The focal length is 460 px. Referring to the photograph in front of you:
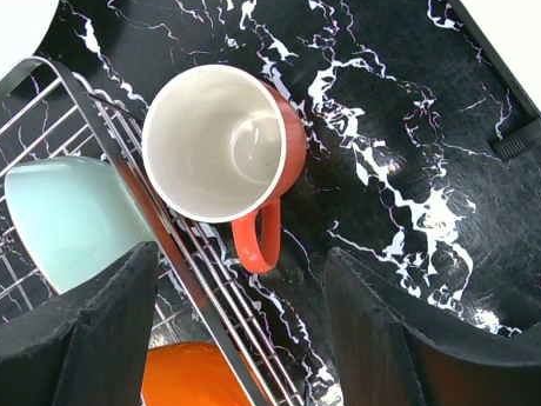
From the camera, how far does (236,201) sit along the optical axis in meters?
0.275

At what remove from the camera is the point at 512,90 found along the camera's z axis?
0.894 feet

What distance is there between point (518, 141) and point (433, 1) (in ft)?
0.346

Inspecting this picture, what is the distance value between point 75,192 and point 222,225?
4.97 inches

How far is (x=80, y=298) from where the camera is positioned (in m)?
0.098

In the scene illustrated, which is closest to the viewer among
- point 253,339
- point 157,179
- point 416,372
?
point 416,372

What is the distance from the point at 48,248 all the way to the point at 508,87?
28.6 cm

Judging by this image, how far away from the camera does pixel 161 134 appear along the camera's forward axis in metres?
0.257

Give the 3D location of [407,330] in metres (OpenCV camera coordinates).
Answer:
(0.024, 0.023, 0.084)

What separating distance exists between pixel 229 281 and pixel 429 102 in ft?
0.623

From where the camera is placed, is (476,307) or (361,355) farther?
(476,307)

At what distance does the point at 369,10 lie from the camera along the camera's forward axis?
31.0 cm

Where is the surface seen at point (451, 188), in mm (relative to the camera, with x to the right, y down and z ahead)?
(117, -9, 307)

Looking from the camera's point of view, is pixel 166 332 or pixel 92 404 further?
pixel 166 332

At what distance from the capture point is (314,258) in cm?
33.6

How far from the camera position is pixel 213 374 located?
25.8 centimetres

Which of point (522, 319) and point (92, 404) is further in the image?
point (522, 319)

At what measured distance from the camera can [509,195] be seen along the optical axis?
298 millimetres

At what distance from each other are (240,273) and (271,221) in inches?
2.82

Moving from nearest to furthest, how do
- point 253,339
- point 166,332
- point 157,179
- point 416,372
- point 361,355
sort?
1. point 416,372
2. point 361,355
3. point 157,179
4. point 253,339
5. point 166,332

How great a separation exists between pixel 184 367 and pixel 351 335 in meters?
0.171

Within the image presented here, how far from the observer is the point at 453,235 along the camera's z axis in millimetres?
309

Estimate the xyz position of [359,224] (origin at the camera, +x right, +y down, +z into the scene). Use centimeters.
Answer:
(6.1, 1.5, 32.5)
